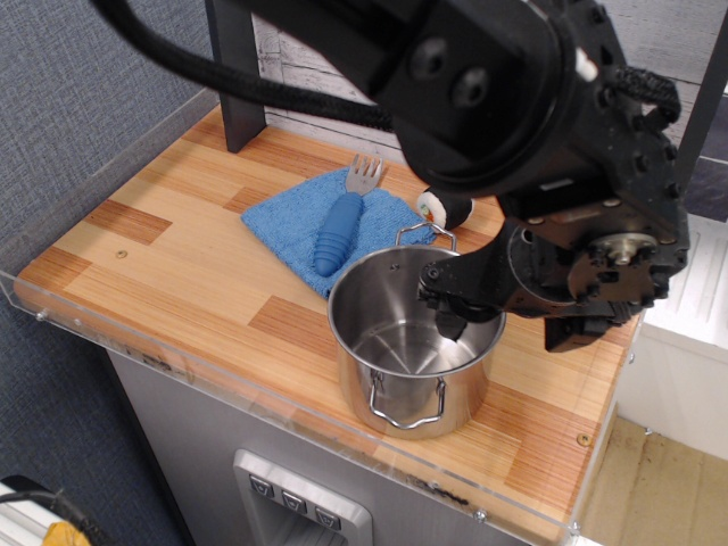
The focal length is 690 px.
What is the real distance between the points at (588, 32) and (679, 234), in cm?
7.2
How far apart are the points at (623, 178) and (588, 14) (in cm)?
4.3
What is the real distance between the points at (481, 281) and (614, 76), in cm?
14.8
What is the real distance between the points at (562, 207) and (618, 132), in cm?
2.5
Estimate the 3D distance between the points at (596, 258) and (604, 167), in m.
0.042
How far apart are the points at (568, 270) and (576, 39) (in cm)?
11.4
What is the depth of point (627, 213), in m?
0.185
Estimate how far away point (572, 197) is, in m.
0.187
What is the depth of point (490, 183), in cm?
15.3
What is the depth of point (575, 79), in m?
0.144
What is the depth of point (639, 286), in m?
0.235
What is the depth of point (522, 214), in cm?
19.6
